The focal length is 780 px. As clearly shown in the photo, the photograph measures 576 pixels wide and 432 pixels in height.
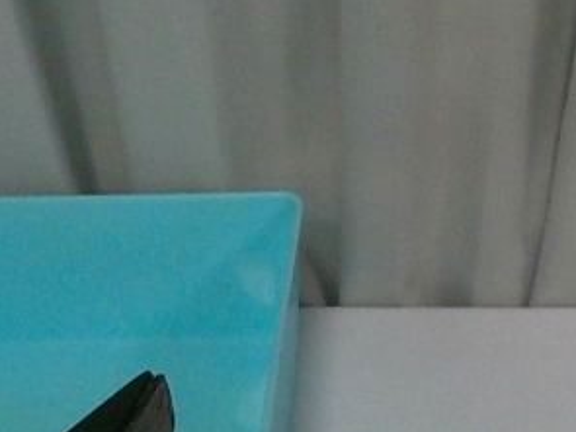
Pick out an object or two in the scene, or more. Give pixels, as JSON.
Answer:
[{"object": "turquoise bin", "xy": [36, 323]}]

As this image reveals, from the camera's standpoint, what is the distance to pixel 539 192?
1.523 feet

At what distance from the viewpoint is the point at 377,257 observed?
1.635 ft

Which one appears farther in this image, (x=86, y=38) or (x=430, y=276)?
(x=430, y=276)

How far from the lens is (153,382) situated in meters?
0.099

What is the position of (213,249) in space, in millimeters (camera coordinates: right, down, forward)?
(-42, 19, 464)

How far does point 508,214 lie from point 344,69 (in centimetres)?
14.0

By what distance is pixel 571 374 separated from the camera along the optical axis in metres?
0.454

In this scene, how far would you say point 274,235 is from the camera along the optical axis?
1.498ft

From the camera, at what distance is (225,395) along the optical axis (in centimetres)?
45.7

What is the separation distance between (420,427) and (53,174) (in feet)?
0.841

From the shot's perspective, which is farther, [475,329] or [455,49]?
[475,329]

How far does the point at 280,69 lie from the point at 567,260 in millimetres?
218

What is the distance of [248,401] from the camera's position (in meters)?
0.451

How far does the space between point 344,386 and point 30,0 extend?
0.892ft

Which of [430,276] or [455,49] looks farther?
[430,276]

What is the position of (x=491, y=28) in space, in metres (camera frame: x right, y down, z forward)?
(0.107, -0.099, 0.402)

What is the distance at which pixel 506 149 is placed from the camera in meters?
0.444
